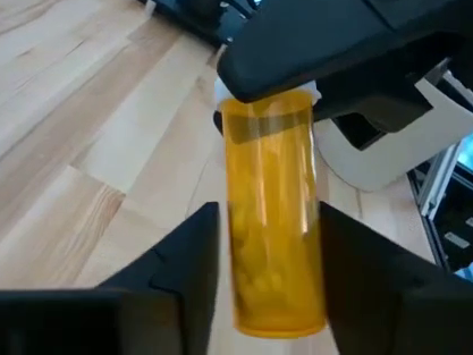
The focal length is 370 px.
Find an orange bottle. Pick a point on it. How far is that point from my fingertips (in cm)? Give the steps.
Where the fingertips would meet: at (263, 218), depth: about 11.0 cm
Orange bottle: at (273, 219), depth: about 8.0 cm
Ahead = object depth - fingertip depth = 8.0 - 11.0 = -3.0 cm
Right of the fingertips: about 0.0 cm
Down from the fingertips: about -0.5 cm
Total distance = sqrt(ahead^2 + right^2 + down^2) = sqrt((-3.0)^2 + 0.0^2 + (-0.5)^2) = 3.0 cm
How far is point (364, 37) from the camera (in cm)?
7.9
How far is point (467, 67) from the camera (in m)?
0.13
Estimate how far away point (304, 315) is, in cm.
7.8
